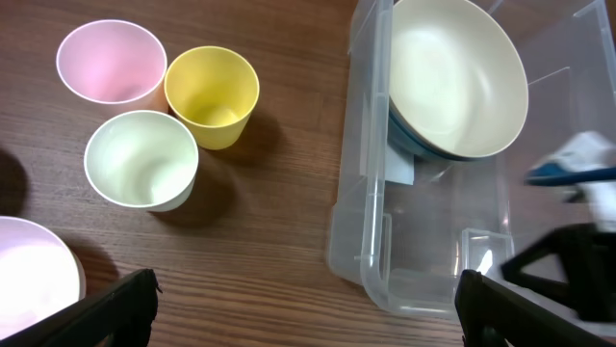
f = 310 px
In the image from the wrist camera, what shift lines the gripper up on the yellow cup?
9.6 cm to the left and 2.1 cm up
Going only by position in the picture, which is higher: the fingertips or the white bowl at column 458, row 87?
the white bowl at column 458, row 87
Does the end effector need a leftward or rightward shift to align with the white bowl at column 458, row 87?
right
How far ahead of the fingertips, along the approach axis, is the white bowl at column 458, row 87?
32.0 cm
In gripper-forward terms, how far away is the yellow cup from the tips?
24.2 cm
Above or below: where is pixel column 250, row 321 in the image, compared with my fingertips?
below
